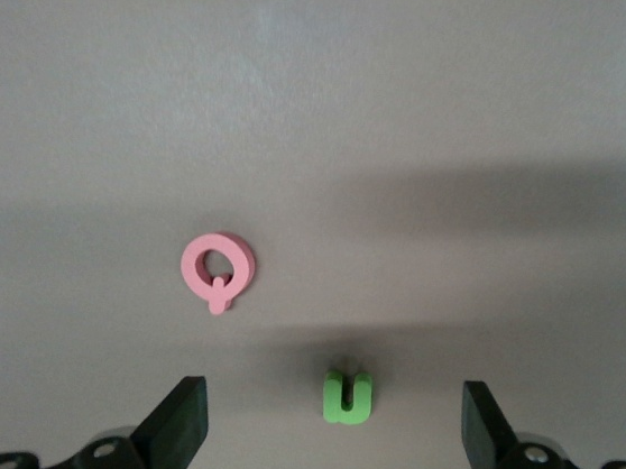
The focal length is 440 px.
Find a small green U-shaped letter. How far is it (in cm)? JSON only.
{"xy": [344, 412], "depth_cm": 21.0}
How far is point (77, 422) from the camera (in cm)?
23.3
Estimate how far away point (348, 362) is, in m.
0.214
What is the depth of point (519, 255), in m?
0.196
